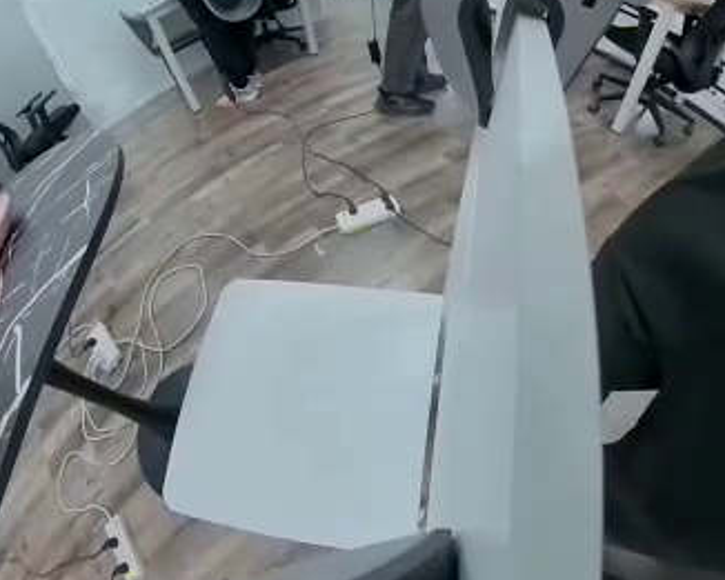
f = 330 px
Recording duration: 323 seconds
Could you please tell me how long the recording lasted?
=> The recording lasted 323 seconds.
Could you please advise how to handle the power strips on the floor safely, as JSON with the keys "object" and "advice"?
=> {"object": "power strips", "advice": "Keep them dry, avoid pulling on the cords, and hold a plug by its body when unplugging it."}
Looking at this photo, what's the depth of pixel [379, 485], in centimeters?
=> 39.0 cm
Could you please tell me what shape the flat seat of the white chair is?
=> Roughly square with rounded corners.
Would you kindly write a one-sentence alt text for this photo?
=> A view of an indoor room with furniture, people and a wood-look floor.
